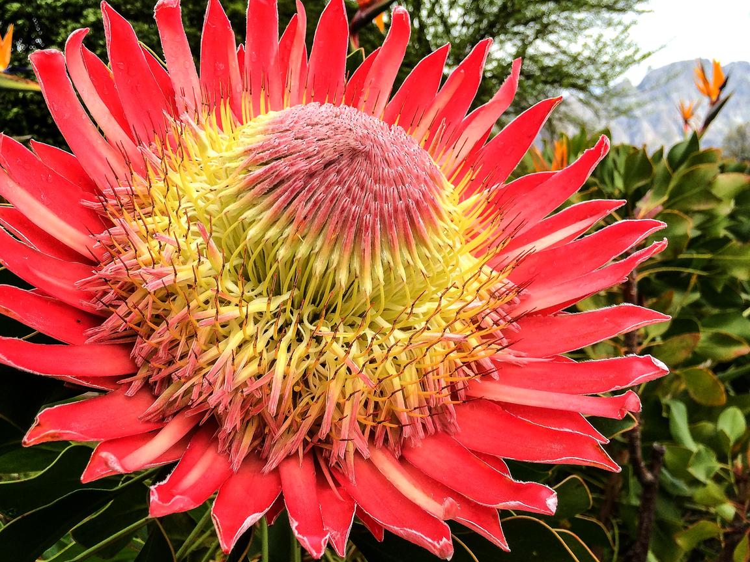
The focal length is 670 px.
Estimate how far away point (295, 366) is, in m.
0.191
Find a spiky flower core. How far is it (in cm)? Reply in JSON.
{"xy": [302, 284], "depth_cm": 20.6}
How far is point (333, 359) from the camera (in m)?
0.196
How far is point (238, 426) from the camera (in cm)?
18.3
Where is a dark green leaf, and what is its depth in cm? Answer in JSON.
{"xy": [38, 484], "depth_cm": 21.2}
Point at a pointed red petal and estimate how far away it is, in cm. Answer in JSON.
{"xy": [582, 374], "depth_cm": 20.5}
